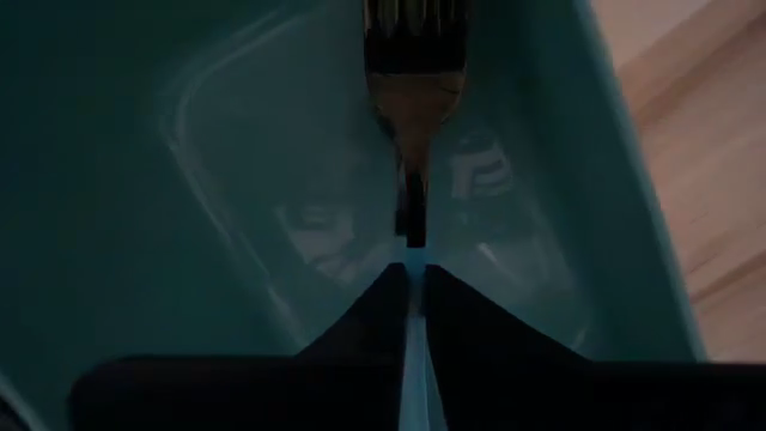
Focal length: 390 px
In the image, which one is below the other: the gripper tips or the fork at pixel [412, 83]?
the gripper tips
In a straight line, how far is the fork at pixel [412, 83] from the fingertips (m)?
0.055m
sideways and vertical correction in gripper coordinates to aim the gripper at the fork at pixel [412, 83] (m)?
left: 0.003m and up: 0.054m
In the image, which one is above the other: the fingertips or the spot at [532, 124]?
the spot at [532, 124]
